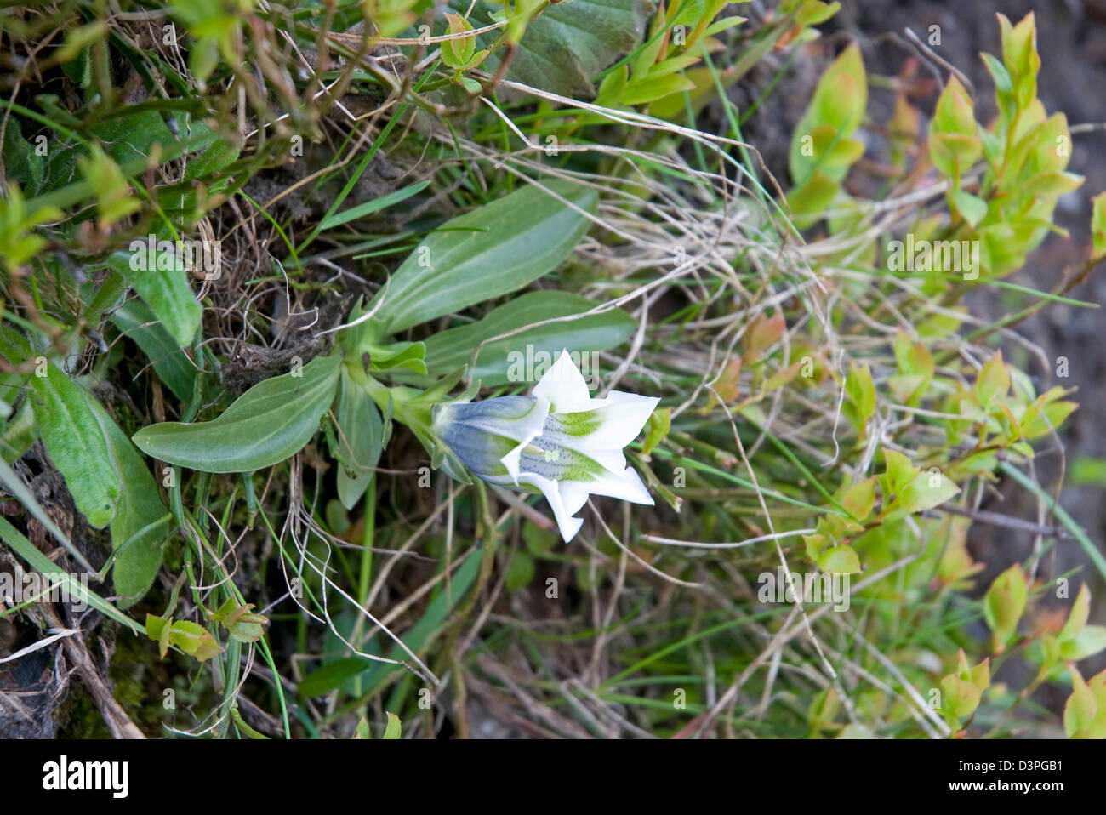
[request] What's the biggest dimension of the green lance-shaped leaf at pixel (x=486, y=253)?
[reply] It comes to about 2.3 inches.
[request] What would the flower petal at pixel (x=601, y=428) measure tip to tip?
[reply] 1.0 inches end to end.
[request] How wide is the green lance-shaped leaf at pixel (x=486, y=253) from the gripper's point of view?
[reply] Approximately 0.8 inches.
